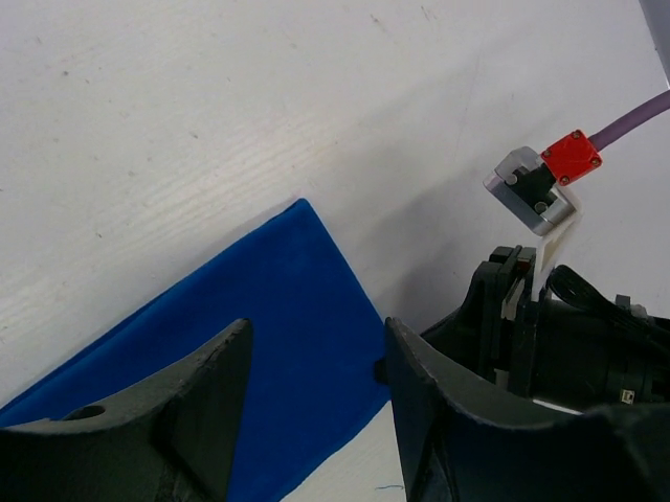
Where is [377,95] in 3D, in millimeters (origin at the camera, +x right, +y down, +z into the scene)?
(25, -114, 292)

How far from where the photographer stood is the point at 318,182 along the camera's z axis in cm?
27.9

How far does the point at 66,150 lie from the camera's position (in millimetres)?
228

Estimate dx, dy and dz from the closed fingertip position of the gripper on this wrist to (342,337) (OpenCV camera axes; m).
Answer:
(0.009, 0.033, 0.136)

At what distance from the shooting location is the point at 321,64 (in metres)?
0.28

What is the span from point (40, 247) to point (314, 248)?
0.518ft

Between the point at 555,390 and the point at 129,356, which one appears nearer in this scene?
the point at 555,390

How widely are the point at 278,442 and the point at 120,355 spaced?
11.6cm

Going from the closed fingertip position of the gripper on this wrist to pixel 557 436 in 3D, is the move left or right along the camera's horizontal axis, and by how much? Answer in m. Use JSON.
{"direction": "right", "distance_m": 0.030}

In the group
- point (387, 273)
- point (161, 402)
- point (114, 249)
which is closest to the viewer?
point (161, 402)

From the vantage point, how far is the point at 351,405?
29.0 centimetres

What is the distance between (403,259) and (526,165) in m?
0.13

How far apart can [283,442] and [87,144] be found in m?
0.22

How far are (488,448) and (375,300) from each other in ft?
0.81

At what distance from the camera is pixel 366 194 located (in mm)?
292

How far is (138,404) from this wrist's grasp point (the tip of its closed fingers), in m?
0.08

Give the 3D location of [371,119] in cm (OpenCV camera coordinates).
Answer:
(2.1, -9.6, 29.1)

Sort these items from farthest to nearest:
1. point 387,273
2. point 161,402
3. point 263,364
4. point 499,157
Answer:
1. point 499,157
2. point 387,273
3. point 263,364
4. point 161,402

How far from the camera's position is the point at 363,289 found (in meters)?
0.29

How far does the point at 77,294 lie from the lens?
9.12 inches

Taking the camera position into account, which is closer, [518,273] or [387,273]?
[518,273]

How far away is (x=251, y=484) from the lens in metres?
0.27

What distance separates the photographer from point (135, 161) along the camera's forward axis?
0.787ft

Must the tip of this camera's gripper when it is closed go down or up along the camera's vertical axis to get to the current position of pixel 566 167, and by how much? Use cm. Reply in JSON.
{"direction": "up", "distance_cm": 6.2}

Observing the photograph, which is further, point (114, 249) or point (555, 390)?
point (114, 249)

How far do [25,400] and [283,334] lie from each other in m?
0.14

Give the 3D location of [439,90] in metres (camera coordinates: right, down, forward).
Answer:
(0.074, -0.125, 0.309)
